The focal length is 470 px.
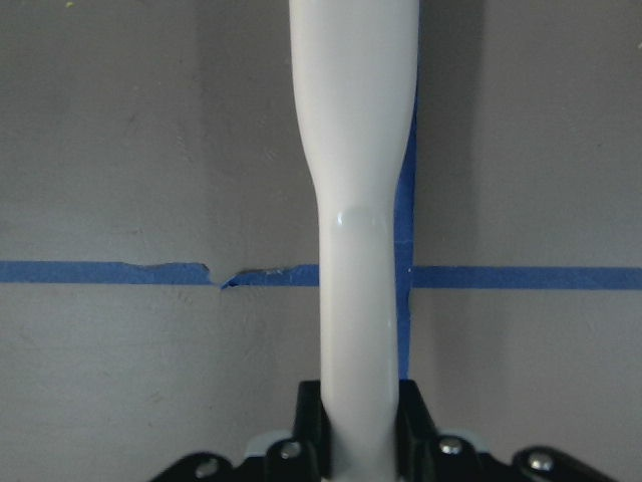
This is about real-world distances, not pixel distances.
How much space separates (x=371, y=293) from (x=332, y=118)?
0.051 metres

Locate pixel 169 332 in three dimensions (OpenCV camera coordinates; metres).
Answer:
(-0.069, 0.040, 0.209)

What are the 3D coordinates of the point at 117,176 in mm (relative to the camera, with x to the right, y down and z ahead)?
(-87, -28, 197)

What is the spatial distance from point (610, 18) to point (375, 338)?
0.157 m

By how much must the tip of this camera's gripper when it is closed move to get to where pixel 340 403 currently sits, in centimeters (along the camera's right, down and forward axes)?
(-0.7, -1.3, -3.0)

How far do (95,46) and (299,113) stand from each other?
0.104 meters

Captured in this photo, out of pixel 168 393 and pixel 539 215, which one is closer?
pixel 539 215

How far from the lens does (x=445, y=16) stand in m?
0.181

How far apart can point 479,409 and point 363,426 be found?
102mm

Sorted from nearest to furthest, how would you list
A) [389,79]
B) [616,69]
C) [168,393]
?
1. [389,79]
2. [616,69]
3. [168,393]

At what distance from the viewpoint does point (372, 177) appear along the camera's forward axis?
134 millimetres

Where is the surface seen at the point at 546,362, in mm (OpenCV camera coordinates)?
(98, 52, 204)

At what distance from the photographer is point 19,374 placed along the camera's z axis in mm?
215

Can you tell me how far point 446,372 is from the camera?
0.678 feet

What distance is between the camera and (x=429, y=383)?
0.208 metres

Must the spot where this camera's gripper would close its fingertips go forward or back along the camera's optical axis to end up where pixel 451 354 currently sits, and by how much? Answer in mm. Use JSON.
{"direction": "forward", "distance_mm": 45}

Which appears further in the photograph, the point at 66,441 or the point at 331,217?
the point at 66,441

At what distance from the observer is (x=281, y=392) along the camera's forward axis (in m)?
0.212

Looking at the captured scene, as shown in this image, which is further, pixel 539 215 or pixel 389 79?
pixel 539 215

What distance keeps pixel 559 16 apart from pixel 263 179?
0.132m

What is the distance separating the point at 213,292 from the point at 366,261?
0.096 metres

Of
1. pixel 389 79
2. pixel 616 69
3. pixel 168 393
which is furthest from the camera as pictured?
pixel 168 393

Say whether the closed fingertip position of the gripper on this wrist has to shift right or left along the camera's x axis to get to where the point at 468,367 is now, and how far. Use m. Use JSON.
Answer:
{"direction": "right", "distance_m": 0.053}

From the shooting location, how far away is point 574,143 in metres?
0.187

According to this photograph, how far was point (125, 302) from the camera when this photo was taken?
207 millimetres

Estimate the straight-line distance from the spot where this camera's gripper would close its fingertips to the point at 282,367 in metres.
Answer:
0.058

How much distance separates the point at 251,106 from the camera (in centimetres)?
19.0
